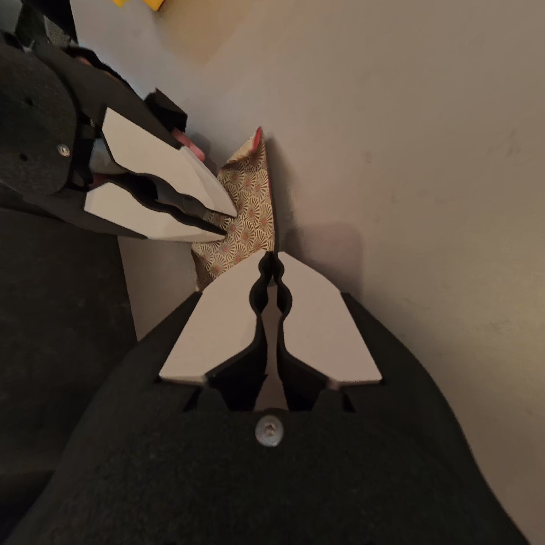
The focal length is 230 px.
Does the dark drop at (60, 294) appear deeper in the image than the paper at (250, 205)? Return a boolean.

True

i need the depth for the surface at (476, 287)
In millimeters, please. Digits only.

103

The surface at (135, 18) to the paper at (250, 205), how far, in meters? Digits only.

0.307

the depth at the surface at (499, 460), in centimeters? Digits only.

9.8

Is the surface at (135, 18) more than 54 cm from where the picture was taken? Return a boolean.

False

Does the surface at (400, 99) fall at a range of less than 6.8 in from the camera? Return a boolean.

True

